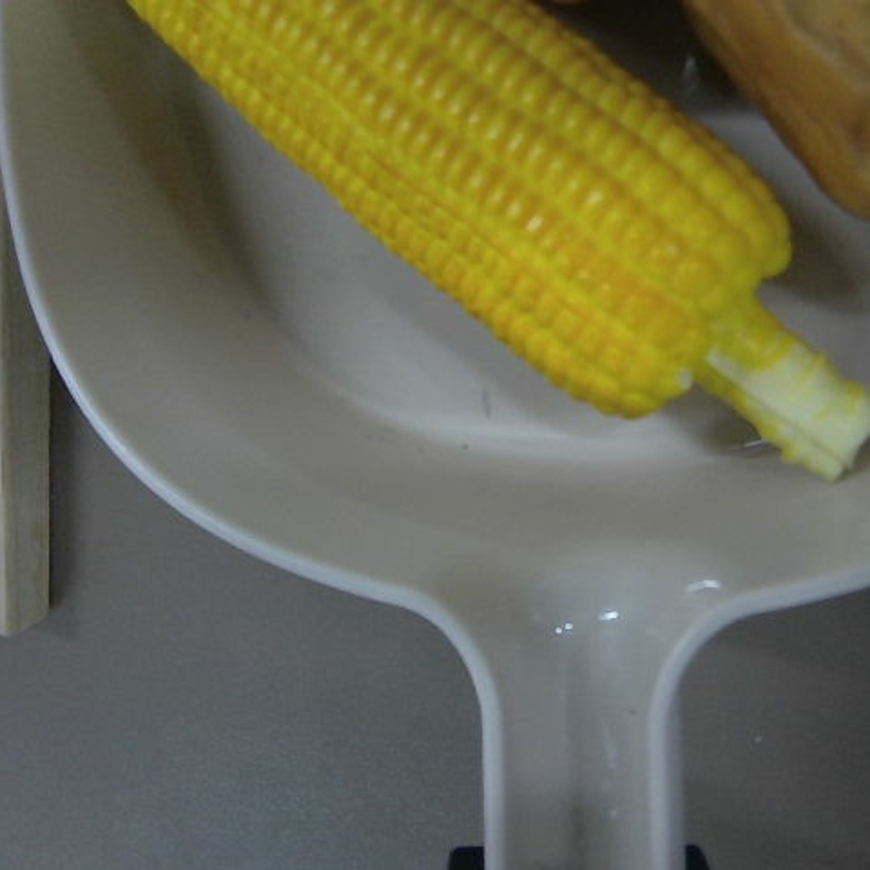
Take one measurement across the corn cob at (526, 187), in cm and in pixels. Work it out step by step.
Actual size ≈ 4.6 cm
Edges: (443, 289), (622, 71)
Apparent size = √((622 − 443)² + (289 − 71)²) = 282 px
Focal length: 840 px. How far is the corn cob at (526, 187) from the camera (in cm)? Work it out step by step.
Depth = focal length × actual size ÷ apparent size = 840 × 4.6 ÷ 282 = 13.7 cm
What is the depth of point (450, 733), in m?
0.232
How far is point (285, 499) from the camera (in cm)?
15.8
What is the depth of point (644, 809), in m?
0.122
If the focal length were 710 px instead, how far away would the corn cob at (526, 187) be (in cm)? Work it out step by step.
Depth = focal length × actual size ÷ apparent size = 710 × 4.6 ÷ 282 = 11.6 cm
